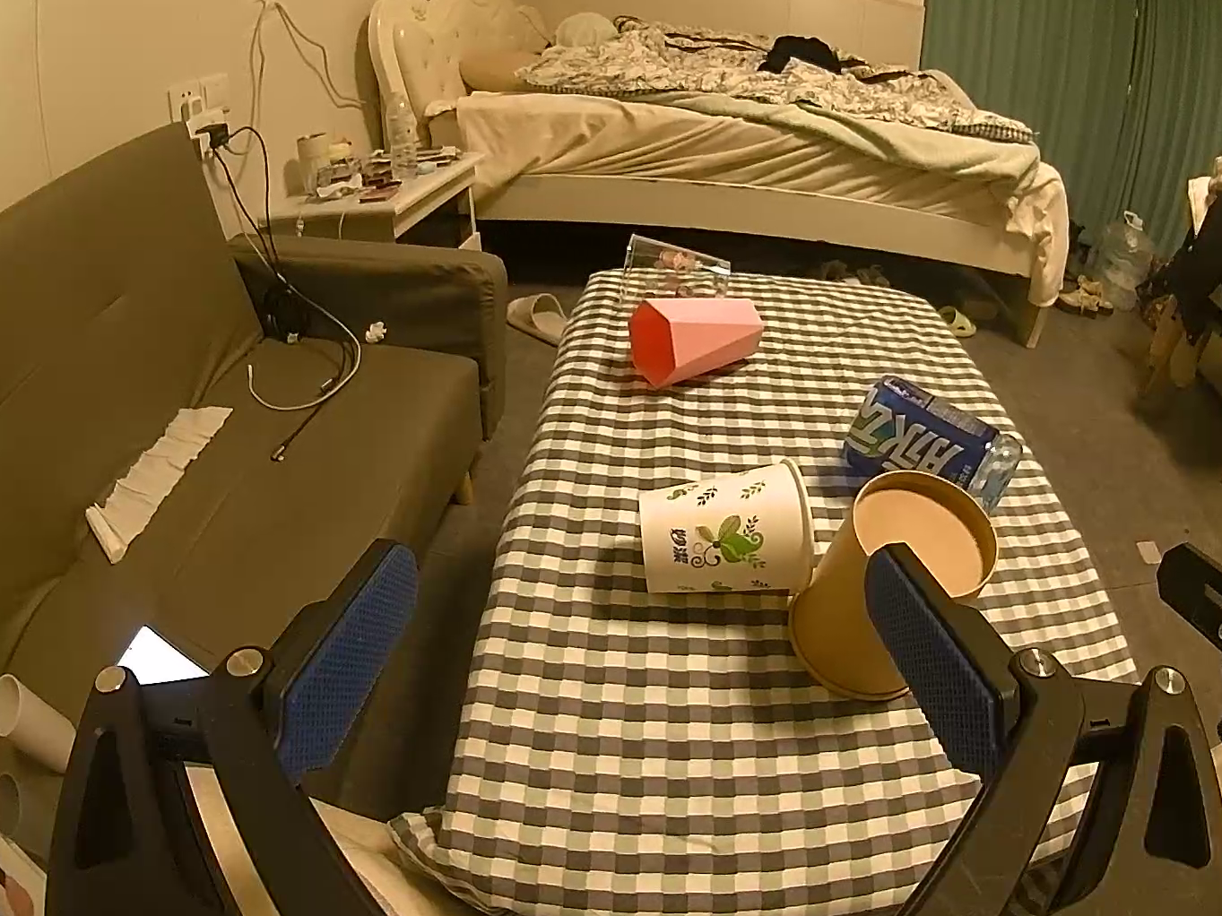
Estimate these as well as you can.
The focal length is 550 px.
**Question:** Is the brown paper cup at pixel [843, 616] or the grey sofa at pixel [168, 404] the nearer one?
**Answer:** brown paper cup

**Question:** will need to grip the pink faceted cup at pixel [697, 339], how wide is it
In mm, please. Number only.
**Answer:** 60

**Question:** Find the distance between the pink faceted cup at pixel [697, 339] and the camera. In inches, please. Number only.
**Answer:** 16

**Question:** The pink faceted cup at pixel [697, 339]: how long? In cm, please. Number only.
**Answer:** 11

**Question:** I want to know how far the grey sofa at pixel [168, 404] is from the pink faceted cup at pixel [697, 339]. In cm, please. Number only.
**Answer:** 84

